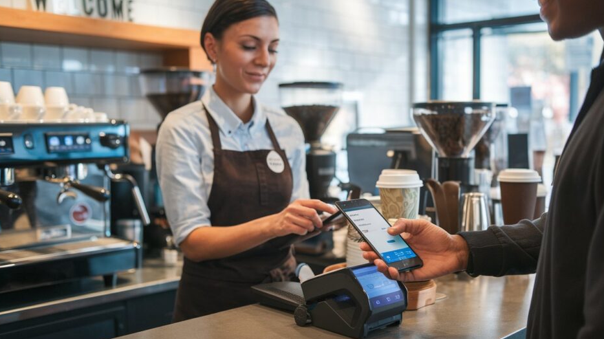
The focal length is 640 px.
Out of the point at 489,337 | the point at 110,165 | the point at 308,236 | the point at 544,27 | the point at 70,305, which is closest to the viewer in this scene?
the point at 489,337

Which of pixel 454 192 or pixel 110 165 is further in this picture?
pixel 110 165

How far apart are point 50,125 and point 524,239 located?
1.60m

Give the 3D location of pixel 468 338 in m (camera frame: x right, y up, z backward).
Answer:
(0.36, -0.36, -1.38)

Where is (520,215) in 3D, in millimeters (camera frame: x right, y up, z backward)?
(697, -147, -2036)

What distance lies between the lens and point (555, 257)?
0.93 meters

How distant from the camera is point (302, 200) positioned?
64.9 inches

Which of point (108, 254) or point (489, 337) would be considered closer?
point (489, 337)

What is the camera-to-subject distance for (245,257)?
79.9 inches

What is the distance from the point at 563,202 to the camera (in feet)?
3.00

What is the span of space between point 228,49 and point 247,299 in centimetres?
80

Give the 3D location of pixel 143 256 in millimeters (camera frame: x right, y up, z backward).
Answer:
(-725, -397, -2948)

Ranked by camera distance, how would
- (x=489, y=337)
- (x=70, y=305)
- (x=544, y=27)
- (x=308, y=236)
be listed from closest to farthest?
(x=489, y=337) → (x=308, y=236) → (x=70, y=305) → (x=544, y=27)

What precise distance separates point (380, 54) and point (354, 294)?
4.44m

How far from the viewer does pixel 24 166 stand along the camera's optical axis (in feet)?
7.09

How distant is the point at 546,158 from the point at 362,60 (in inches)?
81.8

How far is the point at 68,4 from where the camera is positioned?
3060 millimetres

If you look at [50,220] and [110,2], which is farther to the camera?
[110,2]

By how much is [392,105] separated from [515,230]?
171 inches

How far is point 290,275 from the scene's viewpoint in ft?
6.96

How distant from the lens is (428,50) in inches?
242

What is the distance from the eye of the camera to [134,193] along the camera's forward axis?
2442 millimetres

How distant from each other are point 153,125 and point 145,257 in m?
0.87
